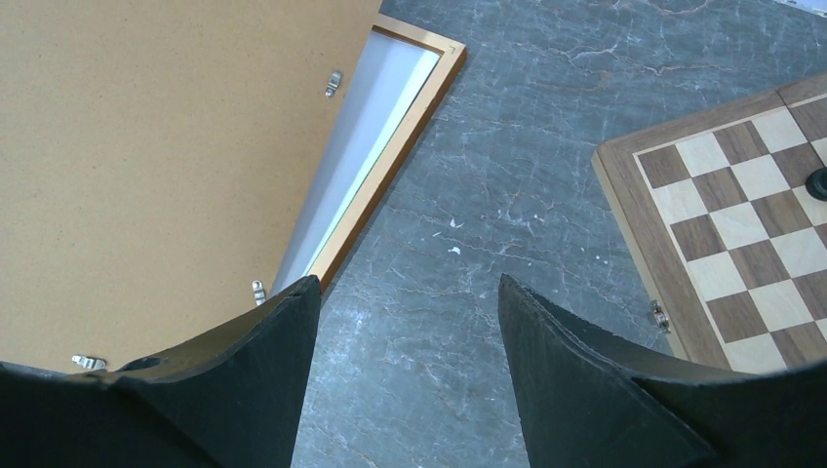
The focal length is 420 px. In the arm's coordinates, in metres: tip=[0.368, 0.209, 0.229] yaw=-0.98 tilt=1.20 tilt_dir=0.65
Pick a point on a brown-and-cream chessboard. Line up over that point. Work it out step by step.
Brown-and-cream chessboard: at (722, 219)
Spot straight below the gripper: (454, 332)
Error right in the image ~ 0.208 m
Error up in the image ~ 0.076 m
Image right, in the arm's axes = (cos(yaw), sin(yaw)) = (cos(-0.98), sin(-0.98)) = (0.557, -0.830)
Image up, in the arm's axes = (-sin(yaw), cos(yaw)) = (0.830, 0.557)
Move = error right * image right + error up * image up = 0.208 * (0.557, -0.830) + 0.076 * (0.830, 0.557) = (0.179, -0.130) m
New position = tip + move = (0.368, 0.209) + (0.179, -0.130) = (0.547, 0.079) m
Distance to move = sqrt(0.179**2 + (-0.130)**2) = 0.221 m
Lined up to begin with (within 0.02 m)? 0.221 >= 0.02, so no
